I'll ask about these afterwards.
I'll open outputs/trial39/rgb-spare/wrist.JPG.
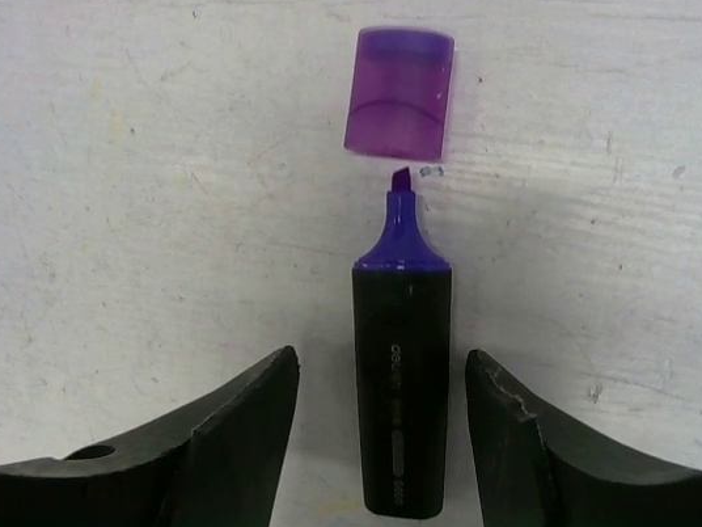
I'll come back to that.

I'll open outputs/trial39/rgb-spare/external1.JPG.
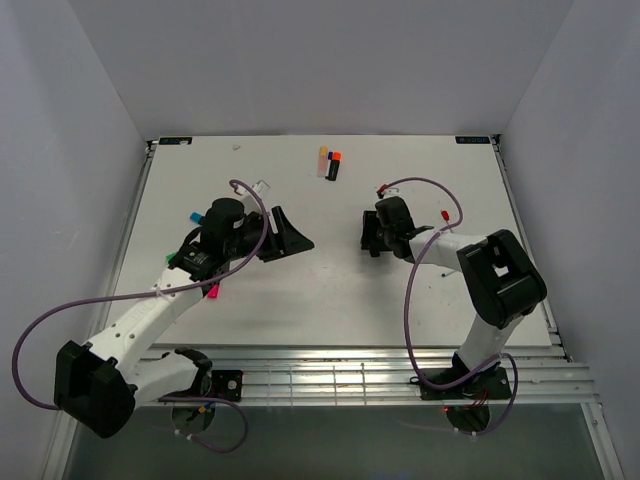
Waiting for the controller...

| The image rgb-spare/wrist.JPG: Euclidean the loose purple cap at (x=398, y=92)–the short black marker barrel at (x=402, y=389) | 78 mm |
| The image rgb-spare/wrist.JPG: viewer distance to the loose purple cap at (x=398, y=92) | 130 mm |
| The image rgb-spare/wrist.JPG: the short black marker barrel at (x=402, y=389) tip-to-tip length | 98 mm |
